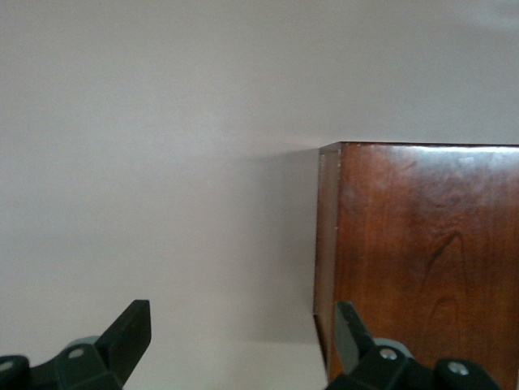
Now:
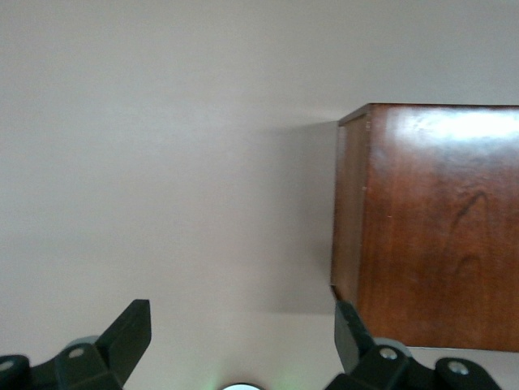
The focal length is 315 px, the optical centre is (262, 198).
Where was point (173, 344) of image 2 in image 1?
[154, 373]
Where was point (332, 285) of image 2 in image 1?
[315, 315]
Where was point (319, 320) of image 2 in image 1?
[301, 350]
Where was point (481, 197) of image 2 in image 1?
[456, 238]
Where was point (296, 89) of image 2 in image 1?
[276, 117]
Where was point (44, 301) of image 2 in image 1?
[23, 328]
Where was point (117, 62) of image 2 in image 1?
[97, 90]
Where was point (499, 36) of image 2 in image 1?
[480, 64]
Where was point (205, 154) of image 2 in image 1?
[185, 181]
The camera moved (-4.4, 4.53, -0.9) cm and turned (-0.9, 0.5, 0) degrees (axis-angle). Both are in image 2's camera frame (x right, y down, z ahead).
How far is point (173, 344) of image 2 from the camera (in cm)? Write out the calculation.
Match in image 1: (154, 373)
Lens distortion: small
Without the rotation = (154, 373) rotated by (0.9, -0.5, 0) degrees = (152, 367)
Disparity in y = 367 − 344 = 23 px
Pixels from centre = 367 − 198 = 169 px
Depth = (focal length × move down − pixels from centre × move ahead) / disparity = (315 × 4.53 − 169 × (-0.9)) / 23 = (1426.95 − (-152.1)) / 23 = 1579.05 / 23 = 68.7 cm
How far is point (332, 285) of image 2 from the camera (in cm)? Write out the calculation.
Match in image 1: (315, 315)
Lens distortion: small
Without the rotation = (315, 315) rotated by (0.9, -0.5, 0) degrees = (312, 309)
Disparity in y = 309 − 285 = 24 px
Pixels from centre = 309 − 198 = 111 px
Depth = (focal length × move down − pixels from centre × move ahead) / disparity = (315 × 4.53 − 111 × (-0.9)) / 24 = (1426.95 − (-99.9)) / 24 = 1526.85 / 24 = 63.6 cm
